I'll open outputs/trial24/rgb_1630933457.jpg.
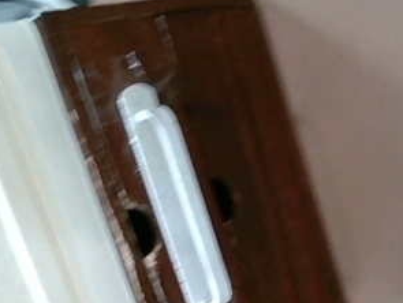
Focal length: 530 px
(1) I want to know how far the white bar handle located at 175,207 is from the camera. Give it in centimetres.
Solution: The distance between the lens and the white bar handle located at 175,207 is 43.4 cm.
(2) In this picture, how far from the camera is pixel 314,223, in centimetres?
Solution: Pixel 314,223 sits 53.1 cm from the camera.
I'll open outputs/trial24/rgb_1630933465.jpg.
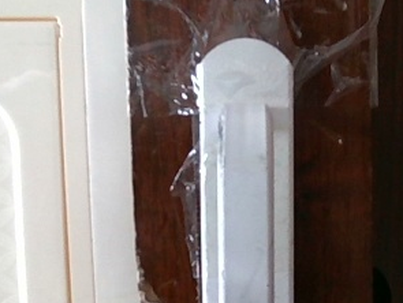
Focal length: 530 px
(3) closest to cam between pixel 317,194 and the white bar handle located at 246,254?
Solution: When pixel 317,194 and the white bar handle located at 246,254 are compared by distance to the camera, the closer is the white bar handle located at 246,254.
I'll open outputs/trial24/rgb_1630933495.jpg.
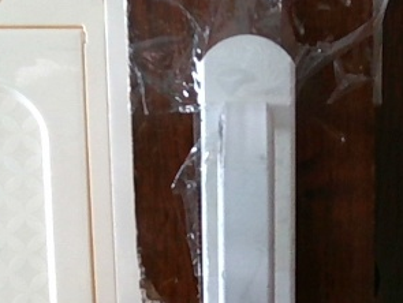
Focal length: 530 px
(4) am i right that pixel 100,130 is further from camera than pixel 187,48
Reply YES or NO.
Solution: YES.
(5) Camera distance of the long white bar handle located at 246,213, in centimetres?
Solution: The estimated depth of the long white bar handle located at 246,213 from the camera is 13.3 cm.
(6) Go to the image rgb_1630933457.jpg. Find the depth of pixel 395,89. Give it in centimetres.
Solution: The camera sees pixel 395,89 at a depth of 42.5 cm.
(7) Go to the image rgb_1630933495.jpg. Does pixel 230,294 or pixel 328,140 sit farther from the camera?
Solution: Comparing how far pixel 230,294 and pixel 328,140 are from the camera, the farther is pixel 328,140.
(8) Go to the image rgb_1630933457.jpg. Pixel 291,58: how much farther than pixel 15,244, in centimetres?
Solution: Taking pixel 15,244 as the reference, pixel 291,58 is farther away by 12.0 cm.
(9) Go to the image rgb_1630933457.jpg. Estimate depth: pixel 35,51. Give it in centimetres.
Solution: Looking through the camera, pixel 35,51 is about 41.4 cm away.
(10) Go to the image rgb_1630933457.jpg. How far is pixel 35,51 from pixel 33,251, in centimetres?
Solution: Pixel 35,51 and pixel 33,251 are 14.6 cm apart.
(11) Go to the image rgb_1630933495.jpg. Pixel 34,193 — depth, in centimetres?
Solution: The camera sees pixel 34,193 at a depth of 30.6 cm.
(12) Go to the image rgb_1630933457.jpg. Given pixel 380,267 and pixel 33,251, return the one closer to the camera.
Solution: For pixel 380,267 versus pixel 33,251, closer to the camera is pixel 33,251.
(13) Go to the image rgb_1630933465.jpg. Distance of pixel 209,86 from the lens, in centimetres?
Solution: The estimated depth of pixel 209,86 from the camera is 15.3 cm.
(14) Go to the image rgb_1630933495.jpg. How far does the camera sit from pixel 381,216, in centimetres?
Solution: Pixel 381,216 lies at roughly 28.0 cm from the camera.
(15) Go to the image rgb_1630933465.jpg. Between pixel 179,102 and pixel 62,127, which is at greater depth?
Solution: Between pixel 179,102 and pixel 62,127, the one lying at greater depth is pixel 62,127.
